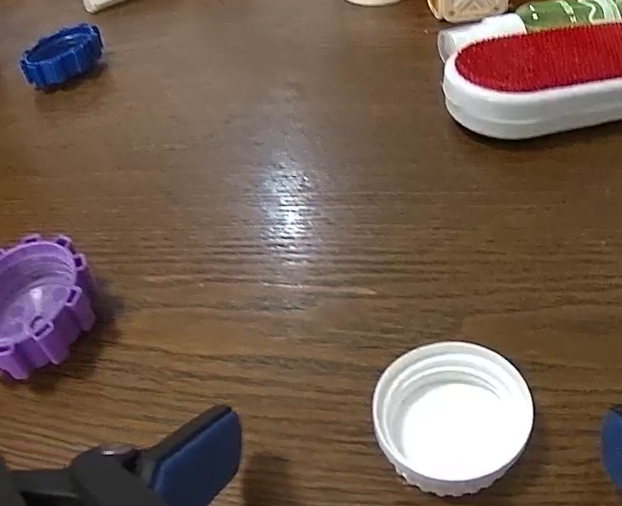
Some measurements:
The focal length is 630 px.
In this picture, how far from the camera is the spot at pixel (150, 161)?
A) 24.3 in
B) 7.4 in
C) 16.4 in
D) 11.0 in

D)

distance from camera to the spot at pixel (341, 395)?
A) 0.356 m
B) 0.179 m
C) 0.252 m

B)

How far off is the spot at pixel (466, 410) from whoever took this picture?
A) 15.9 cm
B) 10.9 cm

A)

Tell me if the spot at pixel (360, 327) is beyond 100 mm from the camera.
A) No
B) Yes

B)

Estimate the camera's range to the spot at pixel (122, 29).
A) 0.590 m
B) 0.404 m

B)

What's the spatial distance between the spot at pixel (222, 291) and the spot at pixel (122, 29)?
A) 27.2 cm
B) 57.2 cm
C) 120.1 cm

A)

